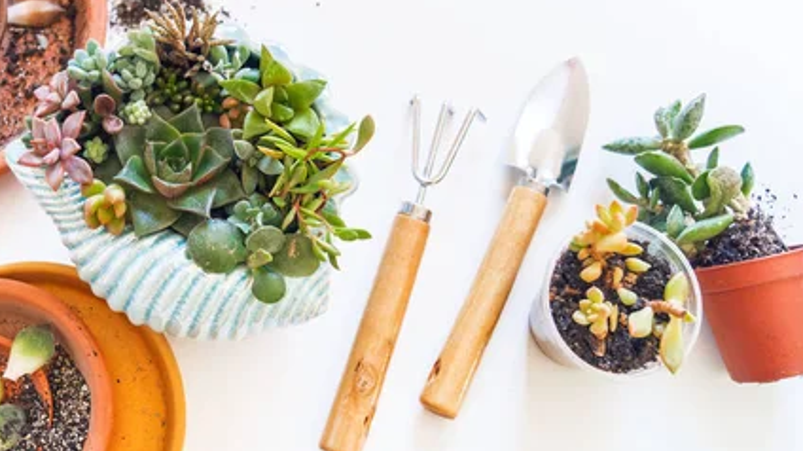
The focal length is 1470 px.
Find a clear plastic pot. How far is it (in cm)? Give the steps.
Location: (654, 251)
Endpoints: (536, 342), (692, 270)
Apparent size = √((692 − 536)² + (342 − 270)²) = 172 px
Physical size ≈ 9.1 cm
Distance from the camera = focal length × physical size / apparent size = 1470 × 9.1 / 172 = 77.8 cm
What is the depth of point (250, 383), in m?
0.799
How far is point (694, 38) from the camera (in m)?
0.867
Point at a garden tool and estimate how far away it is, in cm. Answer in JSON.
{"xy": [389, 294], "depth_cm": 78.6}
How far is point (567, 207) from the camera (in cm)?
83.4
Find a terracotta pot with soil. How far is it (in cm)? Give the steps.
Location: (728, 245)
Endpoints: (656, 112), (800, 374)
Apparent size = √((800 − 656)² + (374 − 112)²) = 299 px
Physical size ≈ 15.9 cm
Distance from the camera = focal length × physical size / apparent size = 1470 × 15.9 / 299 = 78.2 cm
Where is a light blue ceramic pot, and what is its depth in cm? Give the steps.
Location: (165, 262)
Endpoints: (10, 167), (328, 296)
Apparent size = √((328 − 10)² + (296 − 167)²) = 343 px
Physical size ≈ 16.3 cm
Distance from the camera = focal length × physical size / apparent size = 1470 × 16.3 / 343 = 69.9 cm
